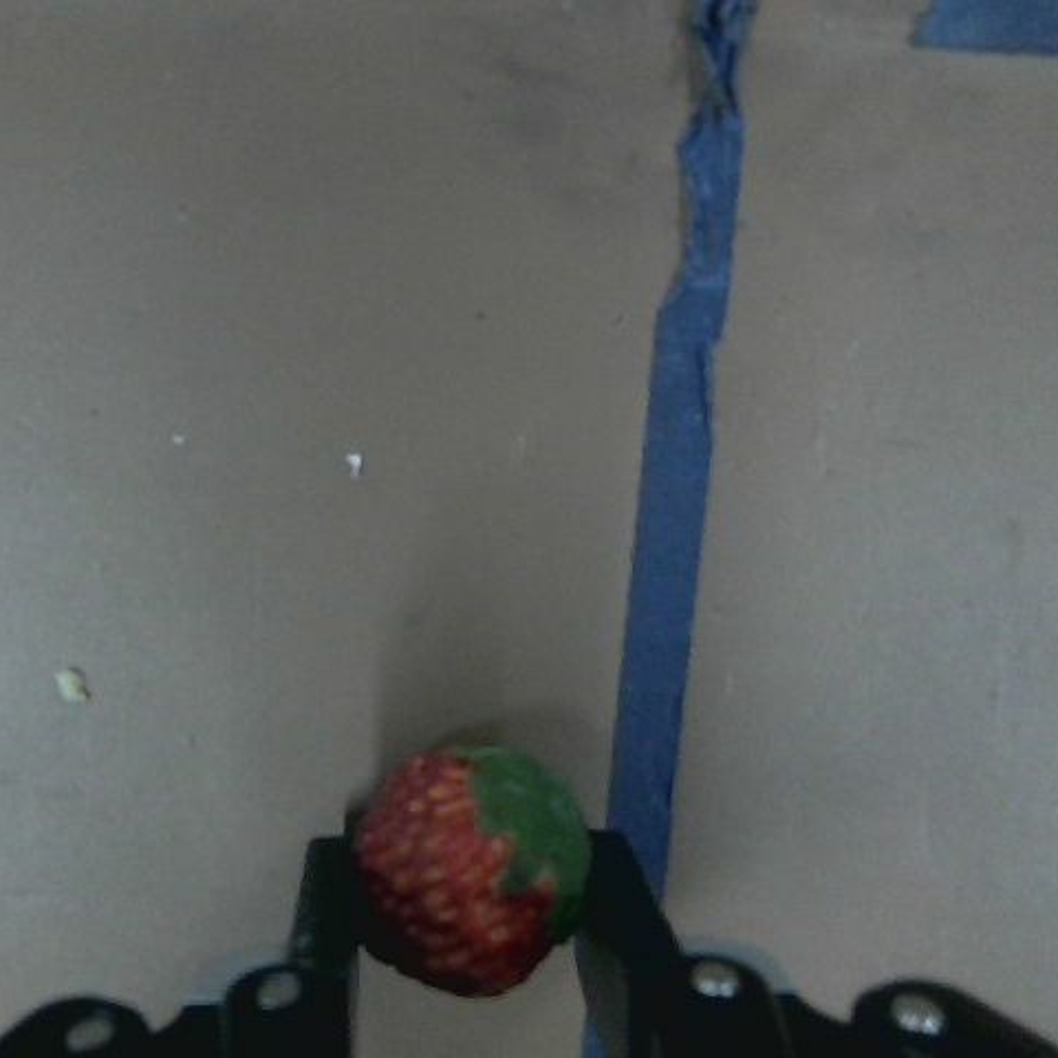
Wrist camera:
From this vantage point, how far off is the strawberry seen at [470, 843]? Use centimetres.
Depth: 13.9 centimetres.
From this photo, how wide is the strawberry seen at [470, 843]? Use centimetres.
3.2 centimetres
